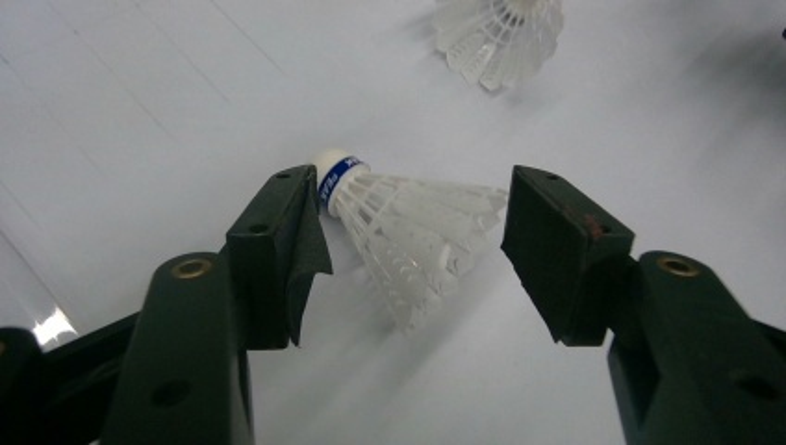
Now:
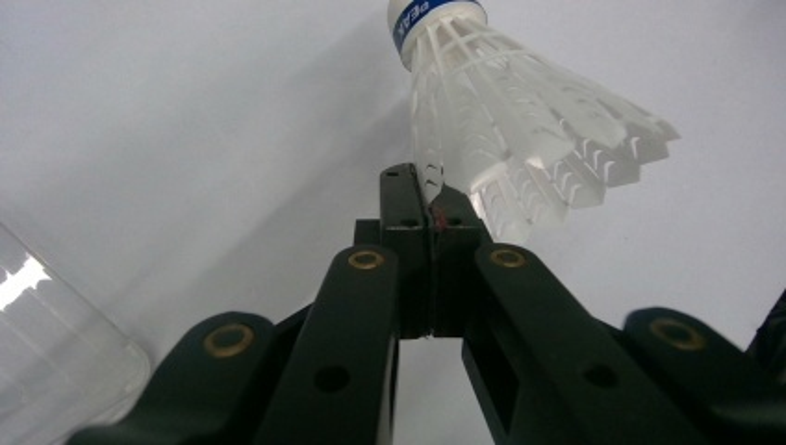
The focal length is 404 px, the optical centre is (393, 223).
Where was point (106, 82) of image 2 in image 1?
[173, 200]
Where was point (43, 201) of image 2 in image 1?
[106, 297]
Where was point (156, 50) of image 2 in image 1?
[216, 177]
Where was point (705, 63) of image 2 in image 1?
[665, 199]
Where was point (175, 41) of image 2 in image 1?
[231, 170]
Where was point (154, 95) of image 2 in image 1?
[210, 212]
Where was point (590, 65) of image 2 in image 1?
hidden
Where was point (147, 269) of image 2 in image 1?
hidden
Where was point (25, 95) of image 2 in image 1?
[108, 209]
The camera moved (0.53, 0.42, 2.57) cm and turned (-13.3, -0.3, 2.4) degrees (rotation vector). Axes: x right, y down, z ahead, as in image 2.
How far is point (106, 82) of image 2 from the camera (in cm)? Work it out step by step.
Same point in image 1: (173, 200)
Lens distortion: small
With the camera's turn undone = (173, 200) rotated by (13.3, 0.3, -2.4) degrees = (164, 113)
Parallax in x = 164 - 106 = 58 px
Pixels from centre = 164 - 393 = -229 px
Depth = (focal length * move right - pixels from centre * move ahead) / parallax = (404 * 0.53 - (-229) * 2.57) / 58 = (214.12 - (-588.53)) / 58 = 802.65 / 58 = 13.8 cm
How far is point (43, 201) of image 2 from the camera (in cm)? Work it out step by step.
Same point in image 1: (106, 297)
Lens distortion: small
With the camera's turn undone = (106, 297) rotated by (13.3, 0.3, -2.4) degrees = (116, 214)
Parallax in x = 116 - 43 = 73 px
Pixels from centre = 116 - 393 = -277 px
Depth = (focal length * move right - pixels from centre * move ahead) / parallax = (404 * 0.53 - (-277) * 2.57) / 73 = (214.12 - (-711.89)) / 73 = 926.01 / 73 = 12.7 cm
